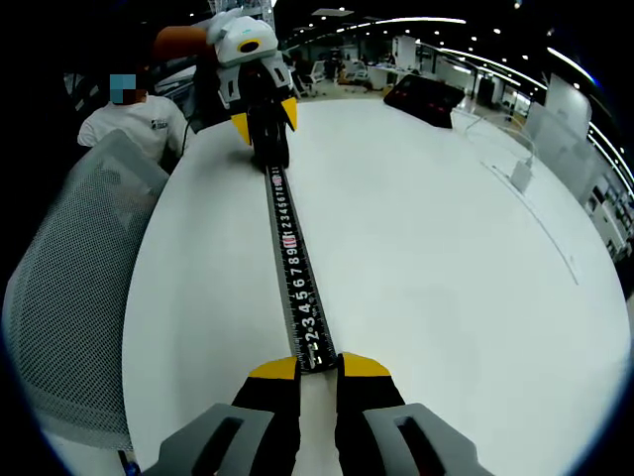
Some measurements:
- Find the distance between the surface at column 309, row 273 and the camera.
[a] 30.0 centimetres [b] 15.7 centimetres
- b
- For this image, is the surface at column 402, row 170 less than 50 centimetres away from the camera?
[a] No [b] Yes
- b
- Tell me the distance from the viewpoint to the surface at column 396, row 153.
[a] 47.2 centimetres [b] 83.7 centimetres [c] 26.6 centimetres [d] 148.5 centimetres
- c
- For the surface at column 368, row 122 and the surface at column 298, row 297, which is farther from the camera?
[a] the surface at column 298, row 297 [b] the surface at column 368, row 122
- b
